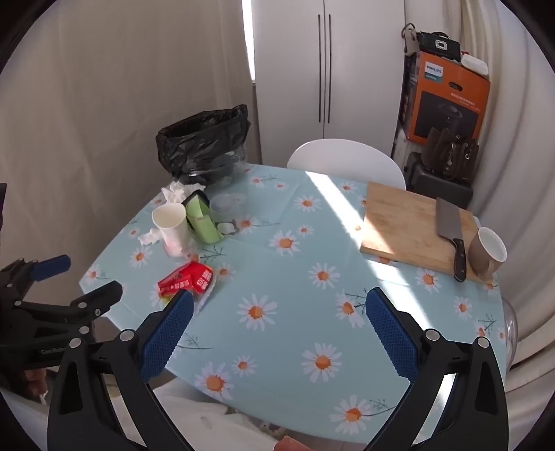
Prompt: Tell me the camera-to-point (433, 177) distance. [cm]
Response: 79

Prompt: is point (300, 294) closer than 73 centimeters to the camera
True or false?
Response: true

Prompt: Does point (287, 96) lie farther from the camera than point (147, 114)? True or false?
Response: true

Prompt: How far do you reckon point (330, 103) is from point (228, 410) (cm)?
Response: 151

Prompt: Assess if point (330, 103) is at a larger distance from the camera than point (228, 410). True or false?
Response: true

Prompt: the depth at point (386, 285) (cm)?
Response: 34

